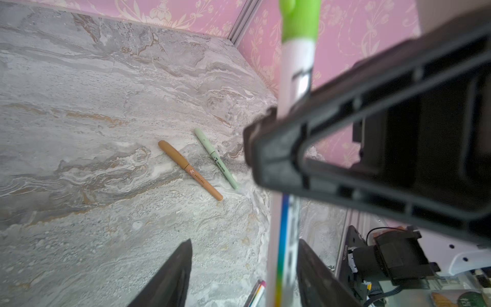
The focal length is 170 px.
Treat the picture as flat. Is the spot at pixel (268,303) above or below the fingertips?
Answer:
below
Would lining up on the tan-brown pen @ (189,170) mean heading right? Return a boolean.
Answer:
false
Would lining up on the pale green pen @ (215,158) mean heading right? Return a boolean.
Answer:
false
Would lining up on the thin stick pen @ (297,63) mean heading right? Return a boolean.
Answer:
true
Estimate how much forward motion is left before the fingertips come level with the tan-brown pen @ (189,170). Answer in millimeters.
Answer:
182
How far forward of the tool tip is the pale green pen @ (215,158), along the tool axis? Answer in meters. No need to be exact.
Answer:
0.23
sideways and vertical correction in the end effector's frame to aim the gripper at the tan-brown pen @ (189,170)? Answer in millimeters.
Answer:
90 to the left / 69 down
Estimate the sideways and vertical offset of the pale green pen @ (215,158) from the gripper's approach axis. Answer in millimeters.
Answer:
55 to the left / 75 down
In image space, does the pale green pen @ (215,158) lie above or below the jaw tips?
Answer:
above
